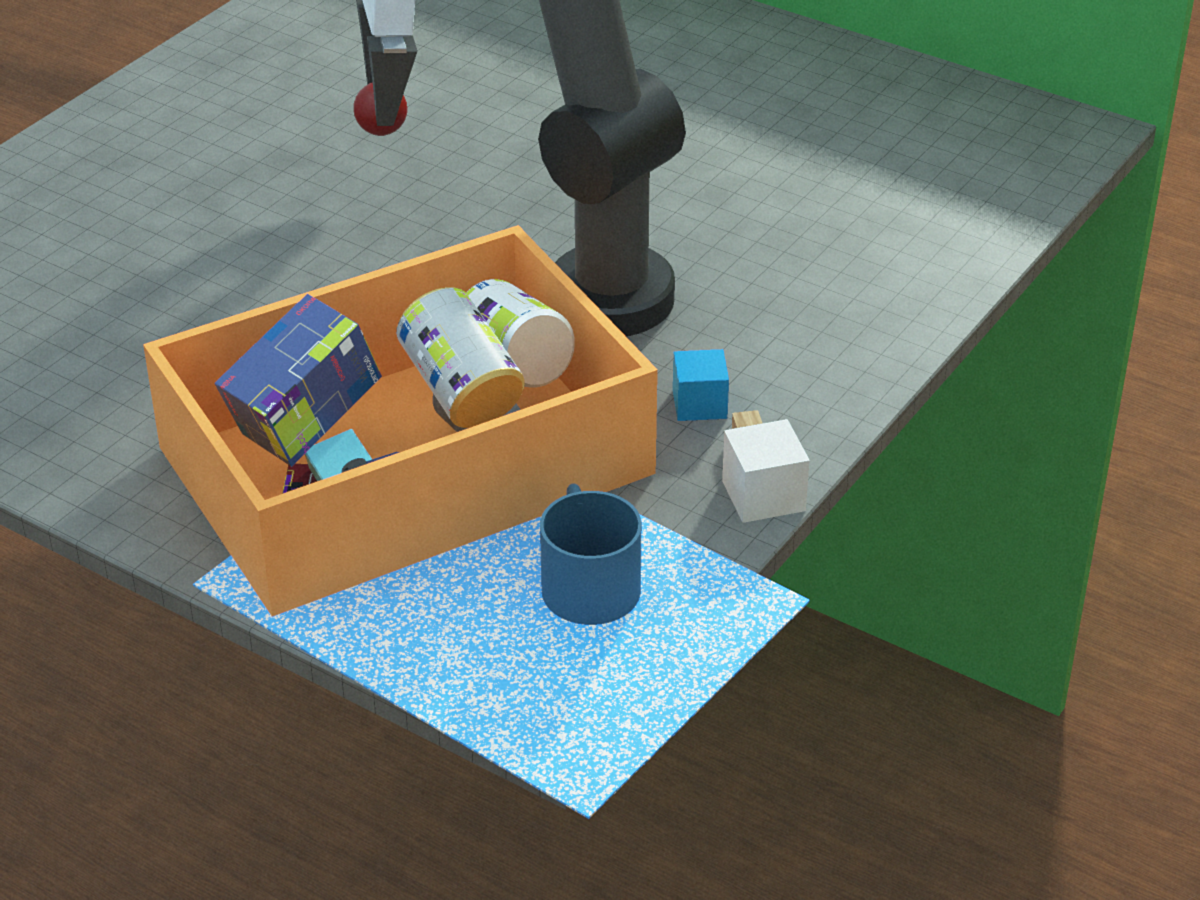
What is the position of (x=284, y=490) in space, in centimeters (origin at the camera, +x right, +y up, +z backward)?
(-28.0, -3.6, -204.3)

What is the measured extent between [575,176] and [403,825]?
3.783 feet

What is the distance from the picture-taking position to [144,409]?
218.5 centimetres

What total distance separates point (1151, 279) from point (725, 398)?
2.00 metres

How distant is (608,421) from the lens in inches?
80.22

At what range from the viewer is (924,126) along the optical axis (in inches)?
101.24

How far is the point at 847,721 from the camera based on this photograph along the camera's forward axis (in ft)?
10.38

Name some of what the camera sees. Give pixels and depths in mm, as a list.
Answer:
- box [299,379]: 1994 mm
- can [526,330]: 2068 mm

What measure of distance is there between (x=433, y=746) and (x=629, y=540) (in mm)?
1217

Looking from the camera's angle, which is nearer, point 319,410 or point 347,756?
point 319,410

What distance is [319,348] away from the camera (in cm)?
201.1

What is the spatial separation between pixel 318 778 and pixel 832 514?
791 millimetres

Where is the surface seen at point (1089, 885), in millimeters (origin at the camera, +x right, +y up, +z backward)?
(624, -555, -2941)

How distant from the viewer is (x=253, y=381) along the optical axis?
6.574 ft

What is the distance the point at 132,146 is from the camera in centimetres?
254.2

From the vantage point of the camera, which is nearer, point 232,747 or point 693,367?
point 693,367

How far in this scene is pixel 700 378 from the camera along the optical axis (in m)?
2.14

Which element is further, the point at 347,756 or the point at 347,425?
the point at 347,756
